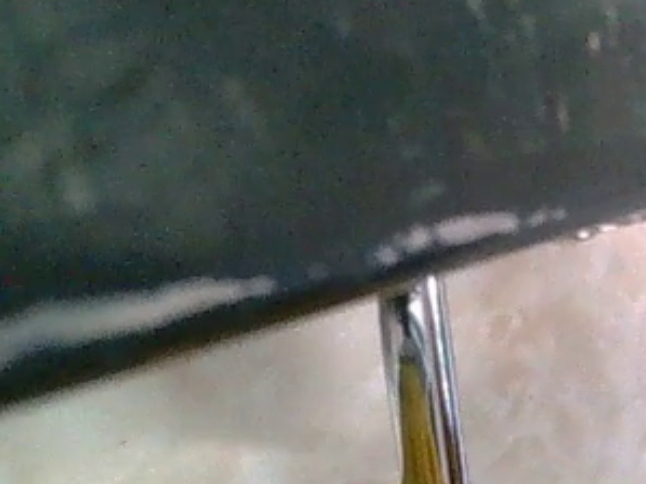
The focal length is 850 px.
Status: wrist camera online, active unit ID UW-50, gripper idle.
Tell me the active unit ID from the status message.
UW-50

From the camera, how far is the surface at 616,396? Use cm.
Approximately 25.9cm

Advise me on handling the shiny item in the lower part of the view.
Grip it gently with soft pads, since polished surfaces can be slippery and scratch easily.

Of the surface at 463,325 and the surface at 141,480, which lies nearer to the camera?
The surface at 141,480

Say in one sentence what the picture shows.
It is a blurry close-up of a dark, glossy object above a narrow, shiny metallic-looking piece, against a pale mottled background.

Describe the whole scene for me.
A large dark object with a smooth, slanting edge fills the upper part of the view, with pale streaks along that edge. Below it, a shiny silvery piece with a yellowish patch extends down to the bottom of the picture. The background underneath is a mottled, pale beige surface.

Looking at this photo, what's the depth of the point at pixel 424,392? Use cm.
Approximately 7.4cm

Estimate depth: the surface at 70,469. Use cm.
Approximately 12.1cm

